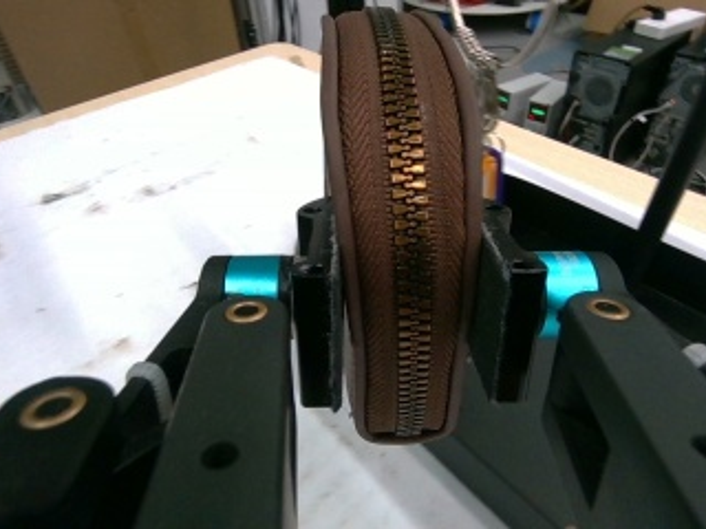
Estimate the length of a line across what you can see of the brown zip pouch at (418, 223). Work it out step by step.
True size ≈ 2.7 cm
Edge pixels: (336, 230), (479, 218)
Size in the image = √((479 - 336)² + (230 - 218)²) = 144 px
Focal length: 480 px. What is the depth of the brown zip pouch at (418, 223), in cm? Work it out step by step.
Distance = focal length · true size / size in the image = 480 · 2.7 / 144 = 9.0 cm
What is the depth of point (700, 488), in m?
0.045
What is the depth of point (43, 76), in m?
1.536
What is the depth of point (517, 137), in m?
0.417
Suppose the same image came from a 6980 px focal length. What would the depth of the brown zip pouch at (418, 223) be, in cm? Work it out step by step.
Distance = focal length · true size / size in the image = 6980 · 2.7 / 144 = 130.9 cm
